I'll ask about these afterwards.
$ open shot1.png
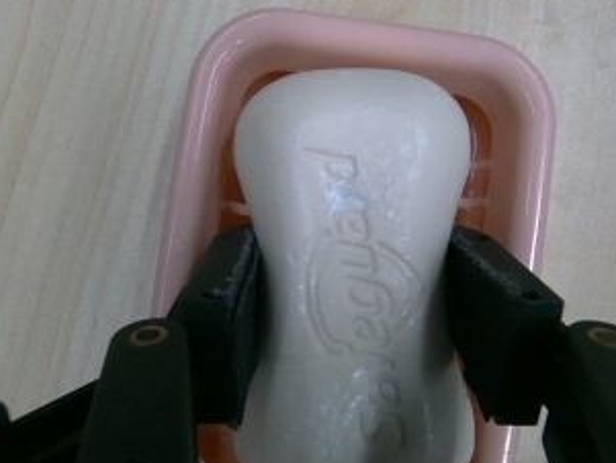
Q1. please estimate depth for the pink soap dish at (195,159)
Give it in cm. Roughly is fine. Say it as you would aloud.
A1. ten centimetres

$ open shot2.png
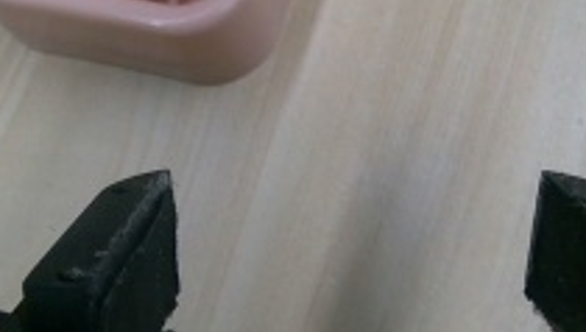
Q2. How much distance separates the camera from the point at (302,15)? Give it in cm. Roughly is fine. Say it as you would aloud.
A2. eighteen centimetres

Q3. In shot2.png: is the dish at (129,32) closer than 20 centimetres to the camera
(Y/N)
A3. Y

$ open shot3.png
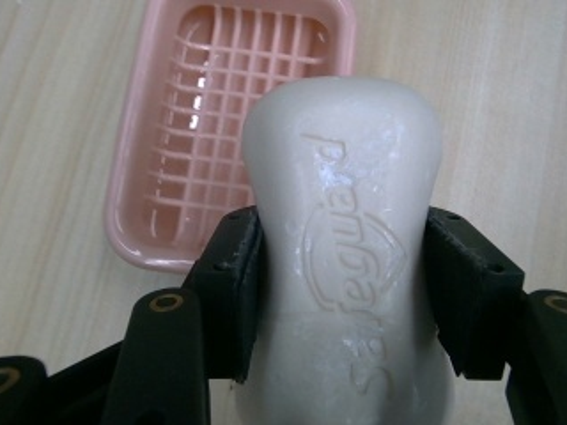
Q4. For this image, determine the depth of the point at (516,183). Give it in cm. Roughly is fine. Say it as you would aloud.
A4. seventeen centimetres

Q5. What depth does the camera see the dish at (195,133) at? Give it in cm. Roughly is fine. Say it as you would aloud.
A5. seventeen centimetres

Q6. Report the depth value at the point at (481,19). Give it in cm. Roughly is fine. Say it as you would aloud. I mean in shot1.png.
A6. thirteen centimetres

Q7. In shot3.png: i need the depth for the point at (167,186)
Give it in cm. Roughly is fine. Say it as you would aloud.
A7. sixteen centimetres

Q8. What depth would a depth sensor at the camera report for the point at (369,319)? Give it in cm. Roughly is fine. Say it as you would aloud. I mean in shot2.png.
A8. sixteen centimetres

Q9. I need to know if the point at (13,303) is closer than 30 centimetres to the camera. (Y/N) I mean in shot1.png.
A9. Y

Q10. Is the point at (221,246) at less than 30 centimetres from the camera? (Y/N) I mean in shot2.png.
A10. Y

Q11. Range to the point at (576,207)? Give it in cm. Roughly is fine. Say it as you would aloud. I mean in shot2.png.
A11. nine centimetres

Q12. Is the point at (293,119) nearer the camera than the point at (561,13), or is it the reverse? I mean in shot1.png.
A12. the point at (293,119)

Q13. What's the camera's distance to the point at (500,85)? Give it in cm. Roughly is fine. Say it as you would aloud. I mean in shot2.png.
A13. seventeen centimetres

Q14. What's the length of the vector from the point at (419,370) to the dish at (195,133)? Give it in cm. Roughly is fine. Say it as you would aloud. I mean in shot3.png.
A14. thirteen centimetres

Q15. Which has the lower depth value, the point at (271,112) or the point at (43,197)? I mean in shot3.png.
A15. the point at (271,112)

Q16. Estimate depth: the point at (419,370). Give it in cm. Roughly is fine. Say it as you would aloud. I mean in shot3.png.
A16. seven centimetres

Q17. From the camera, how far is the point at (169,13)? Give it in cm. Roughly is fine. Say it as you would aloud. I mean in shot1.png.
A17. thirteen centimetres

